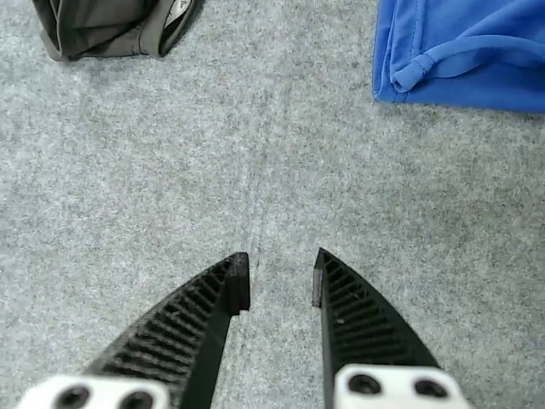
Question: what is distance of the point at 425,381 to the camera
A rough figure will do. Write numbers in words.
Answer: seven centimetres

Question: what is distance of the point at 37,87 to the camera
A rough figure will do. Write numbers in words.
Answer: twenty-eight centimetres

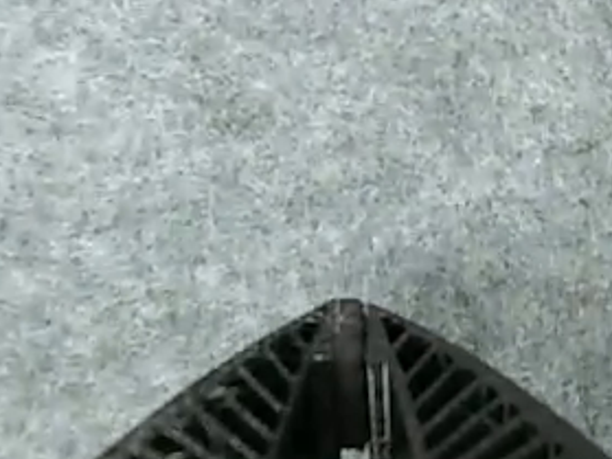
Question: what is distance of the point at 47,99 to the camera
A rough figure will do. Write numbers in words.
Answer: sixteen centimetres

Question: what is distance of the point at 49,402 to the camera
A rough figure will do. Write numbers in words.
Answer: fifteen centimetres

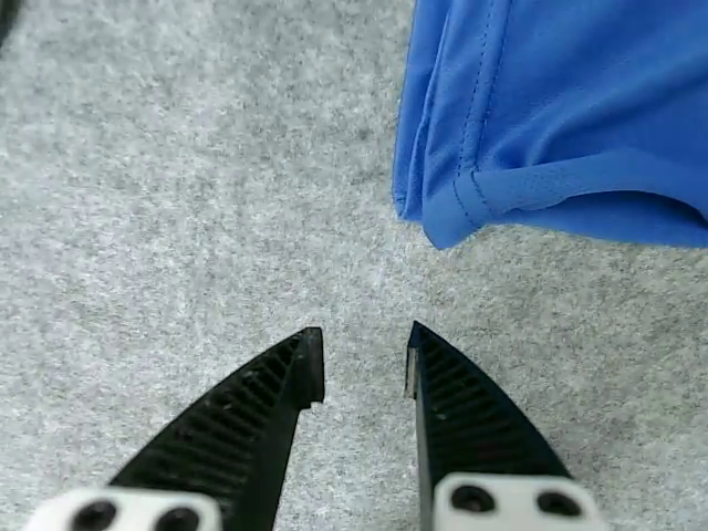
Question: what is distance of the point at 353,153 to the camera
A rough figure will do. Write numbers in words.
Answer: seventeen centimetres

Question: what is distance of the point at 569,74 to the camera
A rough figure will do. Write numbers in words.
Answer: sixteen centimetres

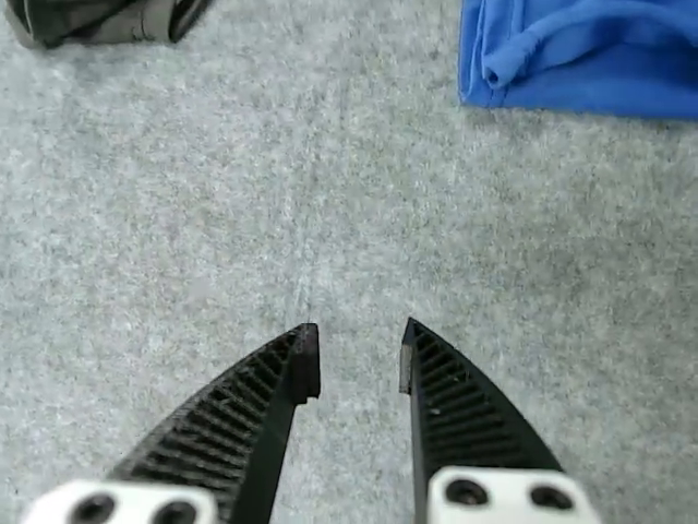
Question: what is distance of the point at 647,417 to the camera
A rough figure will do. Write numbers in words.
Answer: twenty-one centimetres

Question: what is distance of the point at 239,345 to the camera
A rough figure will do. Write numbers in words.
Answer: twenty-four centimetres

